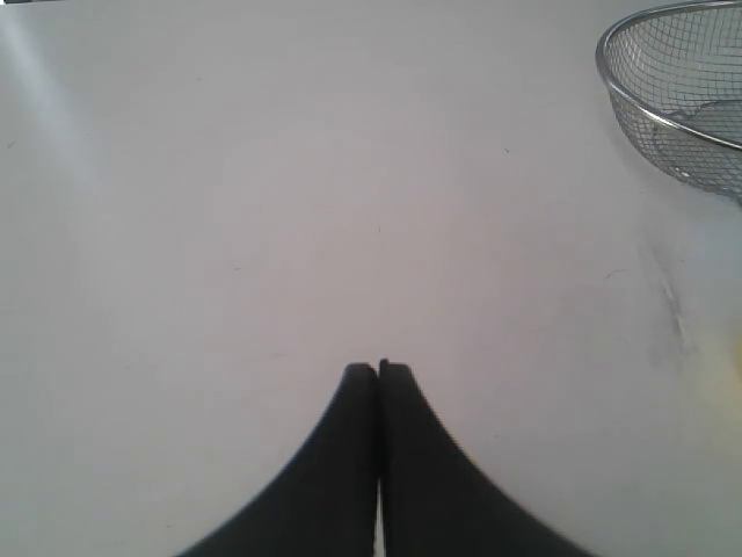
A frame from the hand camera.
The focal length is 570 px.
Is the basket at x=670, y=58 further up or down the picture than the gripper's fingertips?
The basket at x=670, y=58 is further up in the picture.
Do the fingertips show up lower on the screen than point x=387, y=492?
No.
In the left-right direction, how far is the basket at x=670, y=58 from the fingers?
0.219 m right to line up with the basket.
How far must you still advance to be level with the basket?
Roughly 0.344 m.
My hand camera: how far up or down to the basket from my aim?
0.057 m up in the tool frame.
